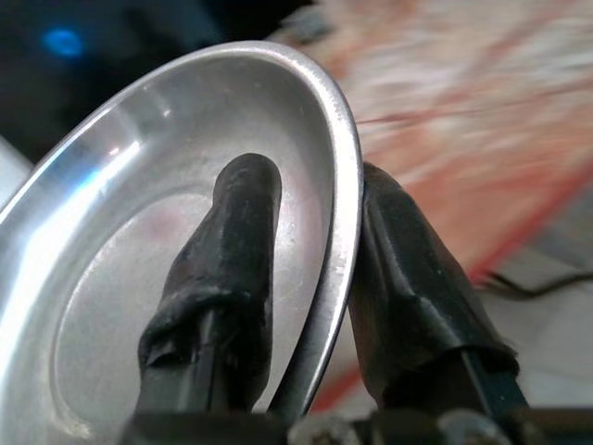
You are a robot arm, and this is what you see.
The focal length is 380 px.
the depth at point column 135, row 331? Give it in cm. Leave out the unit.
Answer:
13.9
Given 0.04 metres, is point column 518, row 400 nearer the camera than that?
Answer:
Nope.
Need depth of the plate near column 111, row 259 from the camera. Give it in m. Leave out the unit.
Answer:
0.173
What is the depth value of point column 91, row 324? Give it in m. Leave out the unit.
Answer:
0.156
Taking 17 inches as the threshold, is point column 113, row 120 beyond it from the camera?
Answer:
Nope.
